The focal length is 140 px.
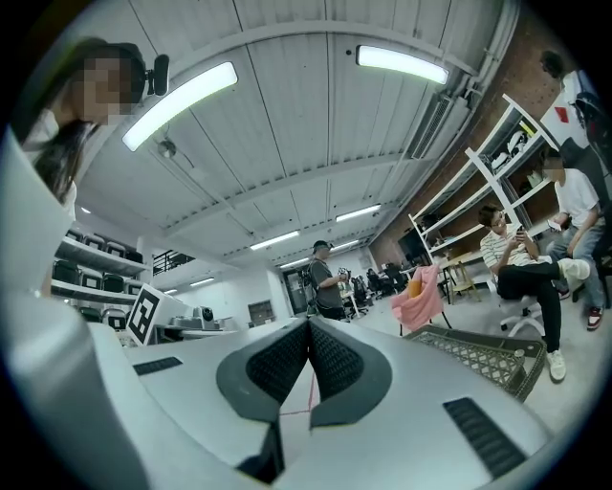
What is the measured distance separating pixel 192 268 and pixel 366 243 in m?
6.491

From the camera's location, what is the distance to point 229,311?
4.333 meters

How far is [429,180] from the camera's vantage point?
271.6cm

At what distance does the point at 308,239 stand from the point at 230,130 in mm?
3883

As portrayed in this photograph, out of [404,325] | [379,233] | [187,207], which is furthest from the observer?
[379,233]

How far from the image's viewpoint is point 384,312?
10.951ft

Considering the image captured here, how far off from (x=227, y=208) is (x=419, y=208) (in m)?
4.626

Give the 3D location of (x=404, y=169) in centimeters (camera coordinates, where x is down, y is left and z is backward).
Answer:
(-180.0, -227.1, -282.5)

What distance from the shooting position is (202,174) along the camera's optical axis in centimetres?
140.3

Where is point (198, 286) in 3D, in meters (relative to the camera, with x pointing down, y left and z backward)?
(1.518, 4.076, -4.513)

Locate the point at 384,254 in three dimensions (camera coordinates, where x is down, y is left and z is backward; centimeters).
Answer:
(33.0, -304.8, -534.3)

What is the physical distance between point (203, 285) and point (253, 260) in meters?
2.203

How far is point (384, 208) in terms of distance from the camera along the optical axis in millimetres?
4199

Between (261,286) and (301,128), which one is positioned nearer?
(301,128)

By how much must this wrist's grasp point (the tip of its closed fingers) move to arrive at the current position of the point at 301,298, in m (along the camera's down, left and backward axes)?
(1.866, 0.229, -5.009)

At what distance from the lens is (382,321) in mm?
2823

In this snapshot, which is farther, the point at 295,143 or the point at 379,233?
the point at 379,233

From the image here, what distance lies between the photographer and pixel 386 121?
5.336 ft

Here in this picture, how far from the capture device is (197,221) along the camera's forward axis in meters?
2.180

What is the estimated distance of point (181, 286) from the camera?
445.3 centimetres

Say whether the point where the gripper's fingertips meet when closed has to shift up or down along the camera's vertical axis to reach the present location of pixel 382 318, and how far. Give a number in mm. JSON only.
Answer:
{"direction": "down", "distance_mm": 1662}

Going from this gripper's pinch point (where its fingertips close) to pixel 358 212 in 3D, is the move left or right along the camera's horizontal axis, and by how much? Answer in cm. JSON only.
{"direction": "right", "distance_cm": 122.6}

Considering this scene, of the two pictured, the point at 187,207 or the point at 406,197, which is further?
the point at 406,197

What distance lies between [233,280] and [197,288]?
5.118 ft

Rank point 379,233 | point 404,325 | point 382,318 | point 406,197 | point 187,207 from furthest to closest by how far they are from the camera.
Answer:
point 379,233
point 406,197
point 382,318
point 187,207
point 404,325

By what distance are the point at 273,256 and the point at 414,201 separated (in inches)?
192.15

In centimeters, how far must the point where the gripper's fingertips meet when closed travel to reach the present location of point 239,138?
208.5
